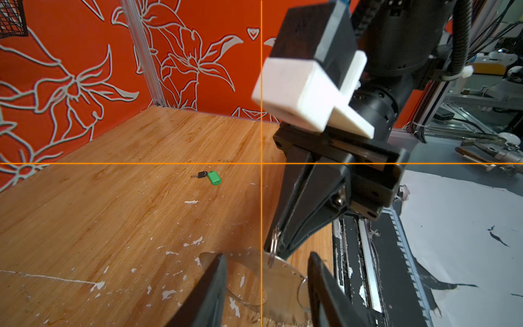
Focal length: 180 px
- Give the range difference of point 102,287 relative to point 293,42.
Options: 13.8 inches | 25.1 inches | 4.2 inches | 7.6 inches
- 7.6 inches
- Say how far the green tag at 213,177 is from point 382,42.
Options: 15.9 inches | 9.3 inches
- 15.9 inches
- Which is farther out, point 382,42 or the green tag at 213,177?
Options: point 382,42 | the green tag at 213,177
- the green tag at 213,177
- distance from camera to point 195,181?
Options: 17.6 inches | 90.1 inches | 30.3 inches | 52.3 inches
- 17.6 inches
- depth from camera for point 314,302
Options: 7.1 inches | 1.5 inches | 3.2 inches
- 3.2 inches
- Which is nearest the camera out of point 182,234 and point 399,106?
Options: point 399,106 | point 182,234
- point 399,106
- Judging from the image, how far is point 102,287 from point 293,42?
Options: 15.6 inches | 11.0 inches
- 15.6 inches
